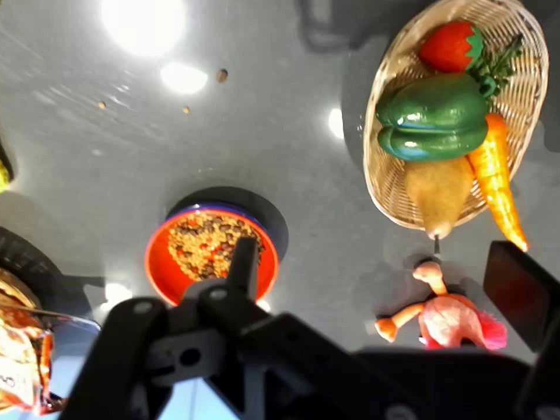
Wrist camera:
Depth reading at the flamingo near (447, 322) (millimeters)? Return JSON.
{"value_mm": 527}

Depth reading at point (24, 331) (millimeters)? Return JSON.
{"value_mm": 453}

Depth reading at point (385, 358) (millimeters)? Return JSON.
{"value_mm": 94}

Depth reading at point (50, 254) (millimeters)? Return JSON.
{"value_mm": 504}

Depth reading at point (279, 147) (millimeters)? Return JSON.
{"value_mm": 451}

Depth reading at point (151, 288) (millimeters)? Return JSON.
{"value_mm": 539}

How far off is point (238, 110) from whoever took this picture (millimeters)? Return JSON.
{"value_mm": 428}

